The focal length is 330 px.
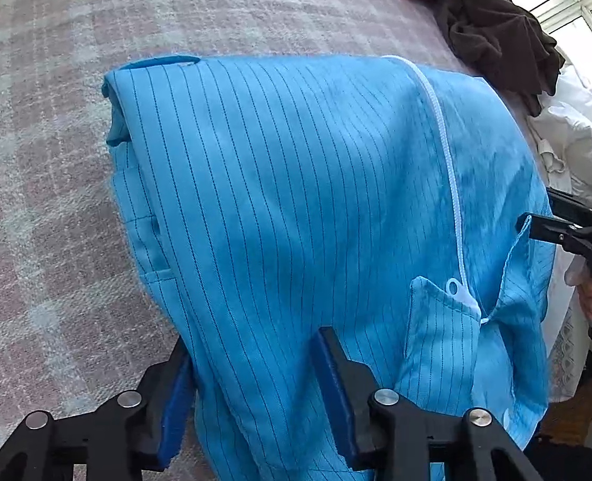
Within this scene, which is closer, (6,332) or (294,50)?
(6,332)

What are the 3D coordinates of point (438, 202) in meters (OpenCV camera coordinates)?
(0.074, -0.020, 0.157)

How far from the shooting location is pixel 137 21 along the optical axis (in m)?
0.157

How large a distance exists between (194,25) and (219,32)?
1.7cm

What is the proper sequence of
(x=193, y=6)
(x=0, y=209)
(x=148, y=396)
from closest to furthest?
(x=148, y=396)
(x=0, y=209)
(x=193, y=6)

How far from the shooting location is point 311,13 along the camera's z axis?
0.229 metres

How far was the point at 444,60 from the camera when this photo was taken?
0.324 m

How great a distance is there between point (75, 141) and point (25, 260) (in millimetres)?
65

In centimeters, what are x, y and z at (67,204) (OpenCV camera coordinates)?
(-10.7, -1.8, 12.6)

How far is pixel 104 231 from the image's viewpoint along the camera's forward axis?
13.3 cm

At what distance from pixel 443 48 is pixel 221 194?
39.5 centimetres

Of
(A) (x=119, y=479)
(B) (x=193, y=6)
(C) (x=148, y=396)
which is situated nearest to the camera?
(A) (x=119, y=479)

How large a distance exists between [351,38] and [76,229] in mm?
259

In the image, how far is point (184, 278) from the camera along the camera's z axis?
94mm

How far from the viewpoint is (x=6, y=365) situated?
0.319ft

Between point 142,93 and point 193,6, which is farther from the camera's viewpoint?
point 193,6

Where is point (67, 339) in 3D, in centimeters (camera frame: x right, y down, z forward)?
(-10.2, 4.5, 11.6)

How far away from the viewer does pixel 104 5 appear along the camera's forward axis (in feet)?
0.481

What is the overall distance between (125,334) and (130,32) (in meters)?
0.178

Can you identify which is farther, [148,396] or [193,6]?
[193,6]

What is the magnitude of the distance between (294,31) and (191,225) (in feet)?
0.658

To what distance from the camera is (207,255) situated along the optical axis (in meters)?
0.096

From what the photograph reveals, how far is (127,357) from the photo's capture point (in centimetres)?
12.8
